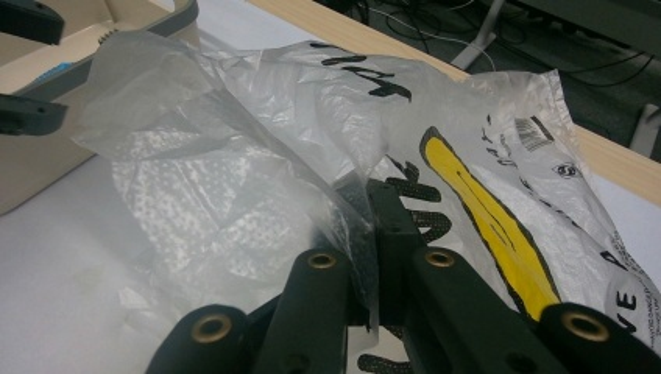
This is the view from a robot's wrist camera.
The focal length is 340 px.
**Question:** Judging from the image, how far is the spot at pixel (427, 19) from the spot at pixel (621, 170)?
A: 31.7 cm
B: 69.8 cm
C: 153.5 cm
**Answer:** C

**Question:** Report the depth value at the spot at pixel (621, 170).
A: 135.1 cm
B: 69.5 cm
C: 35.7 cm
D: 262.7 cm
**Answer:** C

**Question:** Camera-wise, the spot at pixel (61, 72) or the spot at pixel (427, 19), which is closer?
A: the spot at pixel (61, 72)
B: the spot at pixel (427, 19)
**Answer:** A

